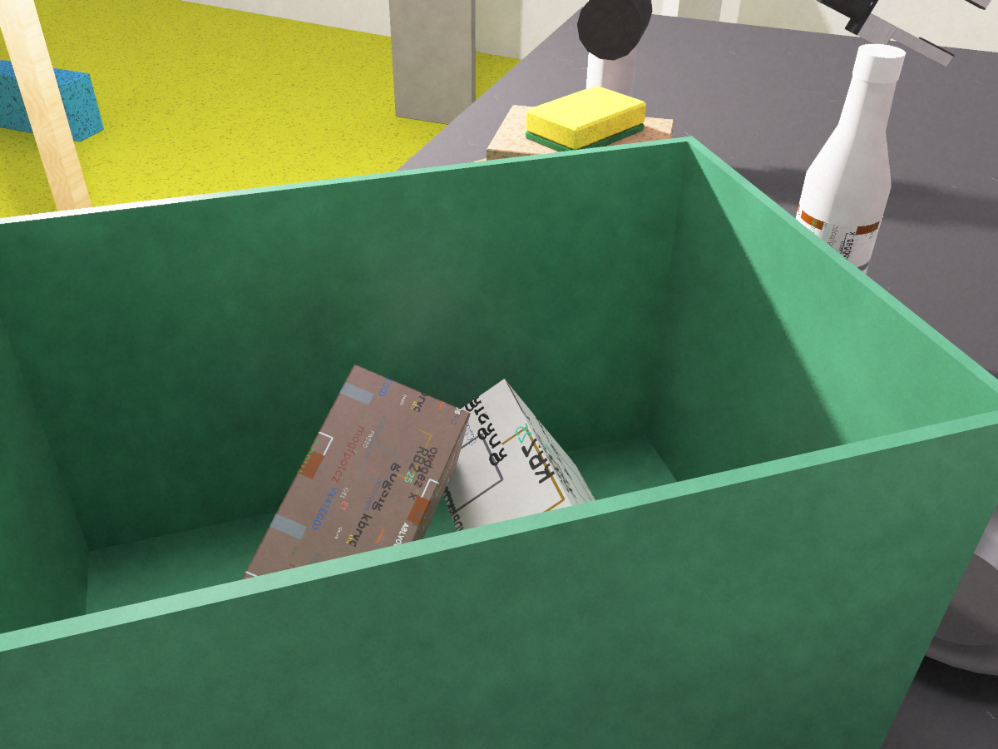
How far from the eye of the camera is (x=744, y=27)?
1.46m

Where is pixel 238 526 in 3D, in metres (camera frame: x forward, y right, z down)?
(0.561, -0.163, 0.095)

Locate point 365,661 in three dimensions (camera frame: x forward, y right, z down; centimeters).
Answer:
(27.8, -4.1, 8.9)

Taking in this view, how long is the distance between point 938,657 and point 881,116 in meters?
0.36

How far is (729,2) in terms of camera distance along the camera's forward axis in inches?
139.56

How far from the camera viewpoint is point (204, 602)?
24.4cm

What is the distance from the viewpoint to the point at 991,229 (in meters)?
0.90

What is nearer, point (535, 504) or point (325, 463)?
point (325, 463)

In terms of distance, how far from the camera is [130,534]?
545 millimetres

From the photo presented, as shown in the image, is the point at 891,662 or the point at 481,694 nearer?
the point at 481,694

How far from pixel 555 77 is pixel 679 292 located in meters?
0.79

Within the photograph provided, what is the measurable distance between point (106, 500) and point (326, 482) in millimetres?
201

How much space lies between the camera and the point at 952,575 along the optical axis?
361 millimetres

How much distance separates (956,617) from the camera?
50.9cm

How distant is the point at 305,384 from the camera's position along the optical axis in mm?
521

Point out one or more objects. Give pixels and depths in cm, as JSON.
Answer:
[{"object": "sponge", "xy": [585, 120], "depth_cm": 69.5}]

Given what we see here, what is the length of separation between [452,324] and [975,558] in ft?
1.14

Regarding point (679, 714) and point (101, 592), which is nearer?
point (679, 714)
